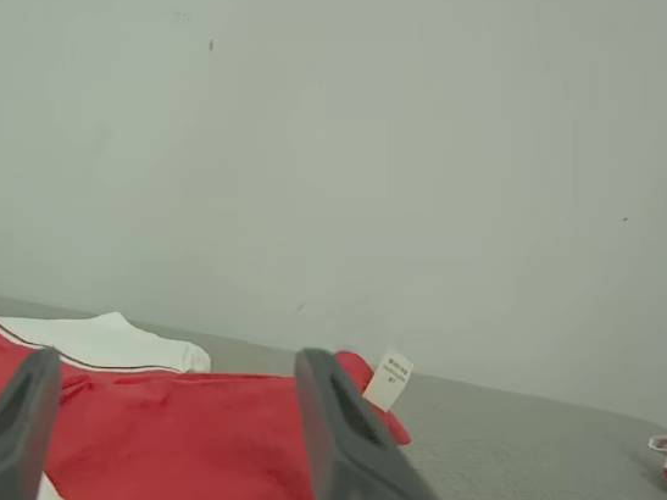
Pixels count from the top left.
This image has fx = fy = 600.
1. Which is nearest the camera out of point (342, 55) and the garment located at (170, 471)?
The garment located at (170, 471).
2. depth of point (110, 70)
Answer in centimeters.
53.0 centimeters.
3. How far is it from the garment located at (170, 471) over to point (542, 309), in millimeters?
658 millimeters.
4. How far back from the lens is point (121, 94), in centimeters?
54.1 centimeters.
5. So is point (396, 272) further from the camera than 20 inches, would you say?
Yep.
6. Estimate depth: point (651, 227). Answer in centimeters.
85.4 centimeters.
